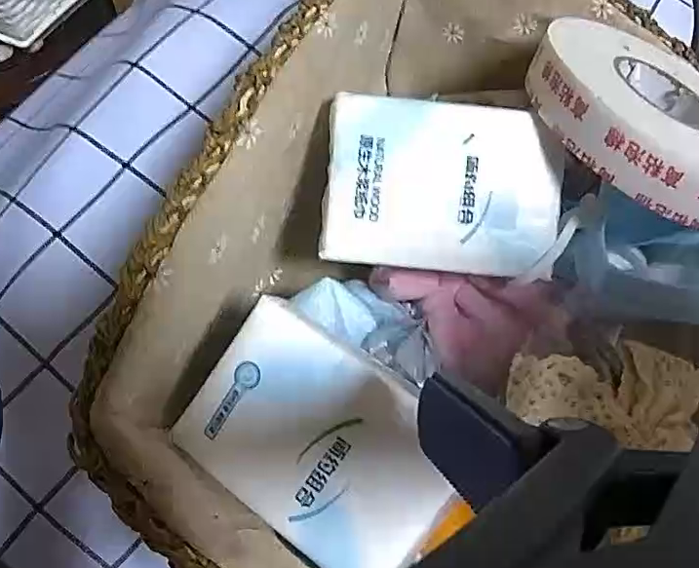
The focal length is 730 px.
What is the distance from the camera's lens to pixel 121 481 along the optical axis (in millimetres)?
155

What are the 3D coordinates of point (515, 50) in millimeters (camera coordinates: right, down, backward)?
(68, -90, -273)

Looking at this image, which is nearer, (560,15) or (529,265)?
(529,265)

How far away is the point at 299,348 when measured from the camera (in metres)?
0.19

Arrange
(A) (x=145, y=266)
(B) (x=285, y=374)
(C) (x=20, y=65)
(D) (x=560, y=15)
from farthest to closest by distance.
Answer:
(C) (x=20, y=65)
(D) (x=560, y=15)
(B) (x=285, y=374)
(A) (x=145, y=266)

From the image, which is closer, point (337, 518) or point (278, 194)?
point (337, 518)

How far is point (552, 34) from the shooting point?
0.21m

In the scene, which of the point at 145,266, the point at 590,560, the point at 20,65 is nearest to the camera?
the point at 590,560

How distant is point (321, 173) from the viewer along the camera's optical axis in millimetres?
237

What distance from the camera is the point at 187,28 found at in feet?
1.01

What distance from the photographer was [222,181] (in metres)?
0.19

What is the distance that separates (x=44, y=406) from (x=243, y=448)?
99 mm

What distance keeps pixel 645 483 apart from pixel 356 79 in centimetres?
18.8

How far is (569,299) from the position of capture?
0.22m

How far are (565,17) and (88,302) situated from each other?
200 millimetres

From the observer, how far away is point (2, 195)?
0.29m

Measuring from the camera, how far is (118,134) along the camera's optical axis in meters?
0.29

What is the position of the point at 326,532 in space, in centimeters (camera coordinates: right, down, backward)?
(-0.4, 6.3, -17.9)

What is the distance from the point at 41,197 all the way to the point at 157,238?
134 mm

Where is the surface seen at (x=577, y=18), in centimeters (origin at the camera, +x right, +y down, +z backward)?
(8.3, -9.0, -23.6)

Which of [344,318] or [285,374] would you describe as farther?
[344,318]

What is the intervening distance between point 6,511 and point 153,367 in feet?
0.35
